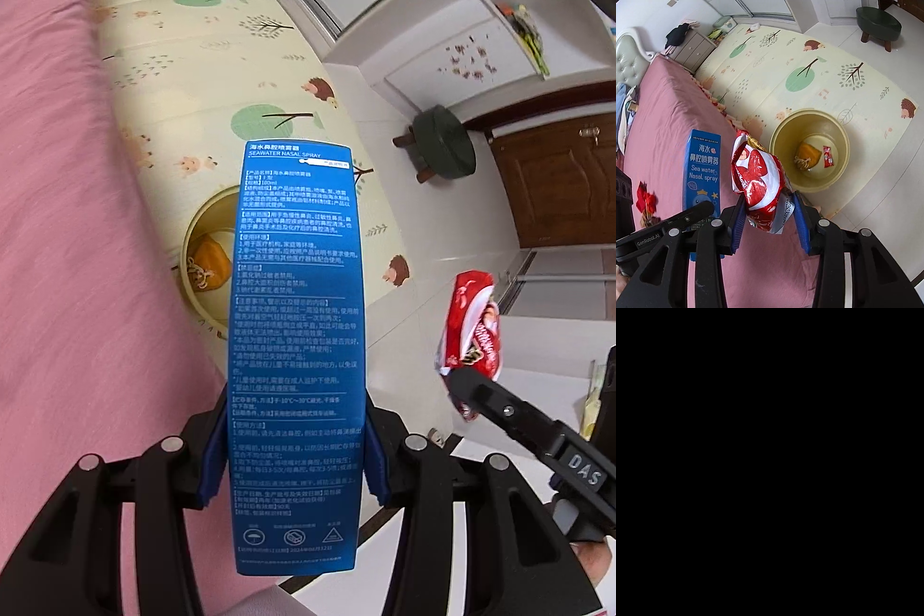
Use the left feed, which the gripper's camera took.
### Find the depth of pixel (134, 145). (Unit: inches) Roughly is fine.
22 inches

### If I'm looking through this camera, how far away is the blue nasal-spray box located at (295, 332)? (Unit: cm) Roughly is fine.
9 centimetres

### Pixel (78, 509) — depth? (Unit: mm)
40 millimetres

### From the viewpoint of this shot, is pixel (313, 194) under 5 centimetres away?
no

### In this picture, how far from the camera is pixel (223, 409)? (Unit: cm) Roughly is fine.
9 centimetres

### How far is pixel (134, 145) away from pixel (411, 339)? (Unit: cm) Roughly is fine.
114 centimetres

